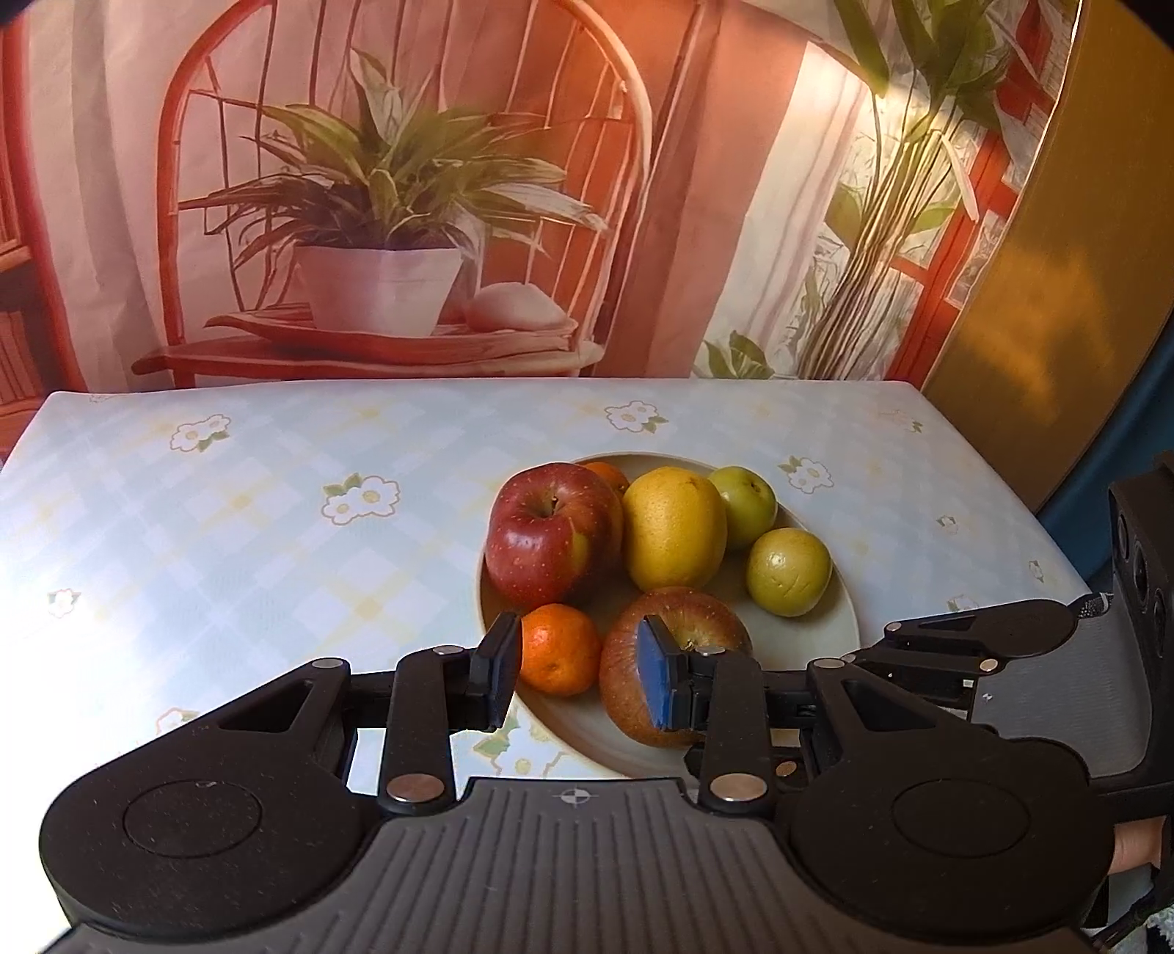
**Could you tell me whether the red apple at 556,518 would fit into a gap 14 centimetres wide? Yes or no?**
Yes.

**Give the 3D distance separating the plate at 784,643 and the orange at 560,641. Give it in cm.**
13.3

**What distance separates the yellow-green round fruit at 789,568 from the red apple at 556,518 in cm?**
12.3

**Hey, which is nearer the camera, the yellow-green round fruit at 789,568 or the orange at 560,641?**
orange

